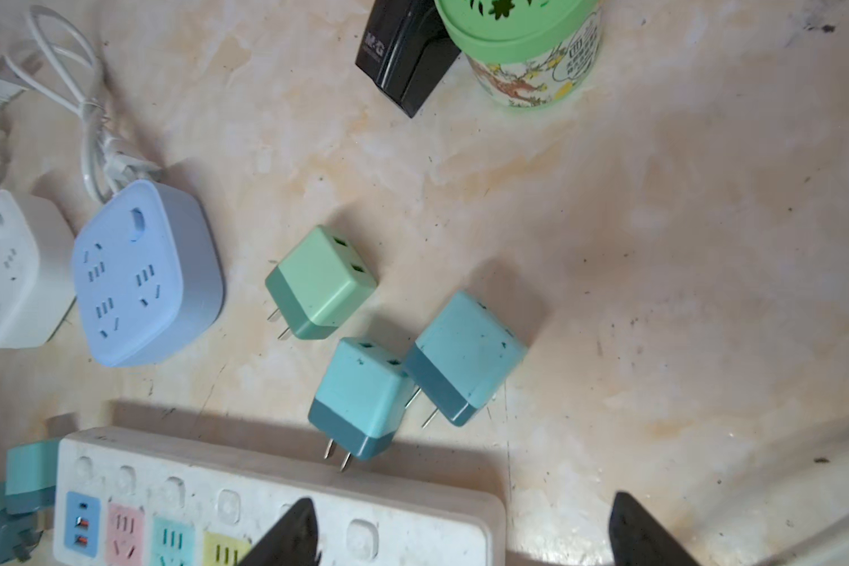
Does the right side of the frame lie nearer to the long white plastic power strip than the left side does?
No.
Moving from the teal plug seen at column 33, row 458 to the green-lidded jar, does the horizontal pixel coordinate increase?
Yes.
Does the long white plastic power strip come after or before the image centre in a left-to-right scan?
Before.
If the lens is focused on the green-lidded jar, should I tell the photographer to turn the focus farther or nearer to sharpen the teal plug?
Farther.
Right or left: which direction should I push the teal plug to widen its gap from the photo's centre line?
Left.
Assuming identical actual sizes, which would cover fewer pixels: the green-lidded jar or the teal plug?
The teal plug.
